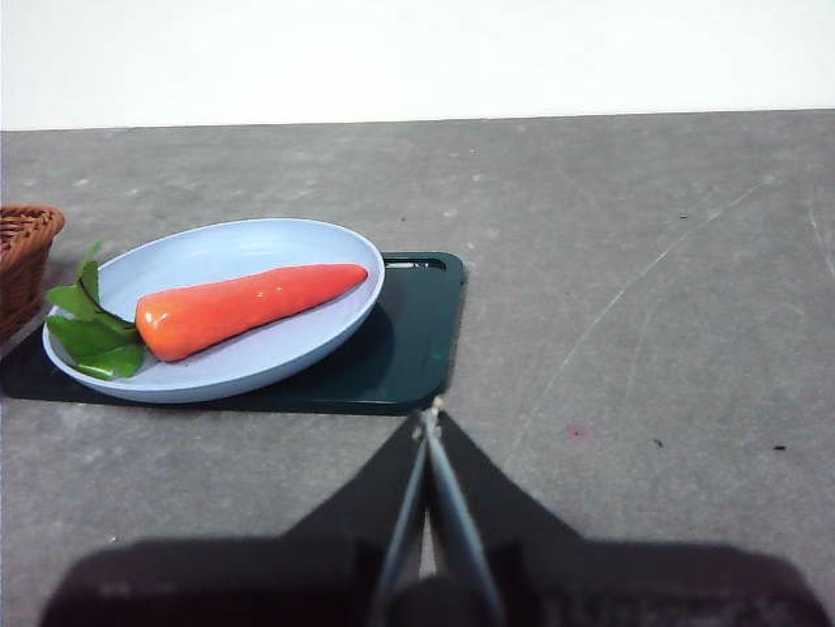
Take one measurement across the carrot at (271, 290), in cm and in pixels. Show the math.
Physical size ≈ 13.2 cm
Edges: (141, 334), (351, 264)
Size in pixels = sqrt((351 - 141)^2 + (334 - 264)^2) = 221 px
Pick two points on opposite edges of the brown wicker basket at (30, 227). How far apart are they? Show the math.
Physical size ≈ 7.6 cm
Edges: (32, 205), (32, 316)
Size in pixels = 316 - 205 = 111 px
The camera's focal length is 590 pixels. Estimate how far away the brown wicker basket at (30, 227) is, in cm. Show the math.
Depth = focal length * physical size / size in pixels = 590 * 7.6 / 111 = 40.4 cm
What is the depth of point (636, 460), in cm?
26.6
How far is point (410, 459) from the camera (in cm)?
10.3
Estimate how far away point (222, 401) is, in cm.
31.6
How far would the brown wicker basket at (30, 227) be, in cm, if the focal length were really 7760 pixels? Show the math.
Depth = focal length * physical size / size in pixels = 7760 * 7.6 / 111 = 531.3 cm
